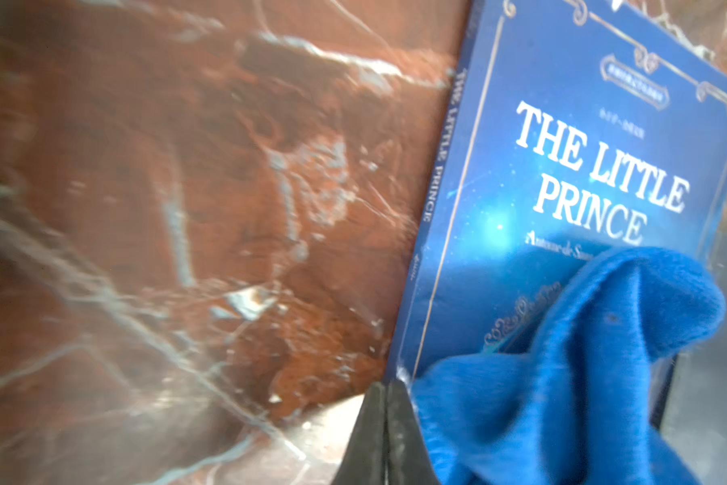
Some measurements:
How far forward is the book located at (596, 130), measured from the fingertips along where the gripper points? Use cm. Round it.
6
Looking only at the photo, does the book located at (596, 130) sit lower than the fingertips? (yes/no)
no
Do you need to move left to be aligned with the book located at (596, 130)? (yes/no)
no
